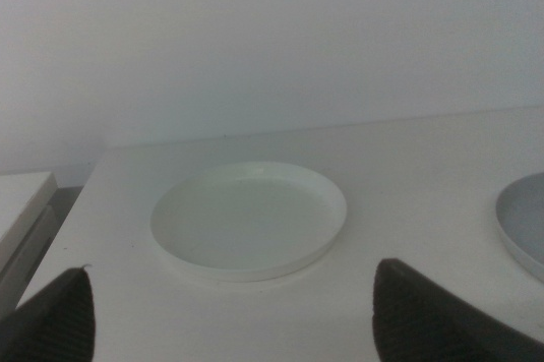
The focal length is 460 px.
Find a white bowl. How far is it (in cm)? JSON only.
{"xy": [246, 221], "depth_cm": 44.6}
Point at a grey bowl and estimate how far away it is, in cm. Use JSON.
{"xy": [520, 200], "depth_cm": 42.1}
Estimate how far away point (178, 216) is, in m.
0.468
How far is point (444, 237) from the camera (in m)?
0.393
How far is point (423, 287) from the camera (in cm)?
9.9
